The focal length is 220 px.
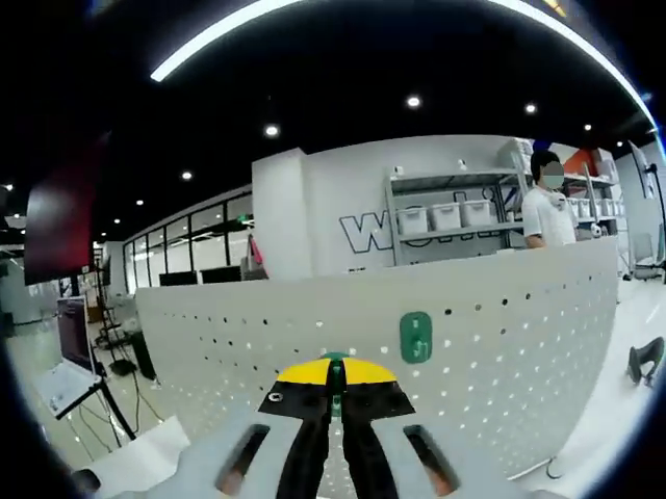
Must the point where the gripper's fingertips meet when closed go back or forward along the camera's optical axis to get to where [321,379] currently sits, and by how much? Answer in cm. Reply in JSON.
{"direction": "back", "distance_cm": 4.5}

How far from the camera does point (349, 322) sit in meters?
0.167

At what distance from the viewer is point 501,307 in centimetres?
13.7

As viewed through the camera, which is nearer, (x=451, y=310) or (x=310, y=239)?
(x=451, y=310)

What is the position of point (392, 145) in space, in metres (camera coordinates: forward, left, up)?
(2.502, -0.723, 1.440)

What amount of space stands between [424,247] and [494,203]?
1.163 meters

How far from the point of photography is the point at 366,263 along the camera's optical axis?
101.09 inches

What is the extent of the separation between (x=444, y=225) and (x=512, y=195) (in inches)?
52.08

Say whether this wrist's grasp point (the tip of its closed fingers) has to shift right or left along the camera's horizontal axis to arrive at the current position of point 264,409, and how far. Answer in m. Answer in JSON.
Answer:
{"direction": "left", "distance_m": 0.035}

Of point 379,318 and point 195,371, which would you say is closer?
point 379,318

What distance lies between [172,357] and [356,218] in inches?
97.70

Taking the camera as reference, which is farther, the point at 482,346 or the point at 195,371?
the point at 195,371

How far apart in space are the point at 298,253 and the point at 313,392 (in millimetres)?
2454

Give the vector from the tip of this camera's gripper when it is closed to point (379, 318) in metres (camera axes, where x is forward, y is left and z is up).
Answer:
(0.033, -0.021, 0.008)

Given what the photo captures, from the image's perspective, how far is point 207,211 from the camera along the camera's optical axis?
3.691m

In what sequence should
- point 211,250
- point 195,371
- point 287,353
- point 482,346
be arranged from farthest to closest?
point 211,250
point 195,371
point 287,353
point 482,346

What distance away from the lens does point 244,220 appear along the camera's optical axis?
3441 millimetres

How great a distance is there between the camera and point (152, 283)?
4.096 meters

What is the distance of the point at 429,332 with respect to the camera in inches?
5.96

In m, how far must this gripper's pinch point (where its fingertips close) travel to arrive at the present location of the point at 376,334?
0.040

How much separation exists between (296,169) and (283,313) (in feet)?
8.563

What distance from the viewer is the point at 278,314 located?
18.2 centimetres

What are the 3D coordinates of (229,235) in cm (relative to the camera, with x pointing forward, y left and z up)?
(355.4, 188.6, 38.2)

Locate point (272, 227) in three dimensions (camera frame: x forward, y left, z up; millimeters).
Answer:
(2564, 775, 361)

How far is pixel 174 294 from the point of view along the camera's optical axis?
0.723 ft

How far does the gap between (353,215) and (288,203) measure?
78.3 centimetres

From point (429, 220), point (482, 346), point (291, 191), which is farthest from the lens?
point (291, 191)
